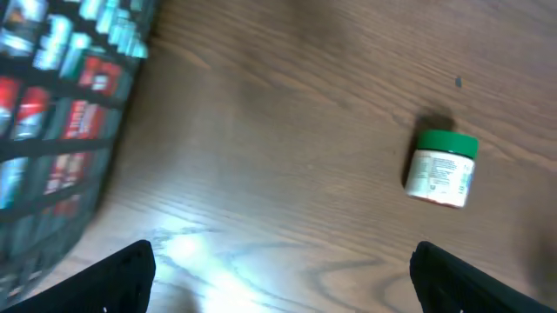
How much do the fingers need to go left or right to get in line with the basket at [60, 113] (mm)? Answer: Left 128 millimeters.
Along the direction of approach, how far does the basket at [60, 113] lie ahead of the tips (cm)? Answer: Approx. 9 centimeters.
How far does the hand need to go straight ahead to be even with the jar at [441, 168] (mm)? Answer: Approx. 213 millimeters.
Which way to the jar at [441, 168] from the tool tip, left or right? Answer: Right.
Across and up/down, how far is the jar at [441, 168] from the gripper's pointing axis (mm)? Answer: Right 184 millimeters, down 81 millimeters.
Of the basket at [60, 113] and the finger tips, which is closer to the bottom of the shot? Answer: The finger tips.
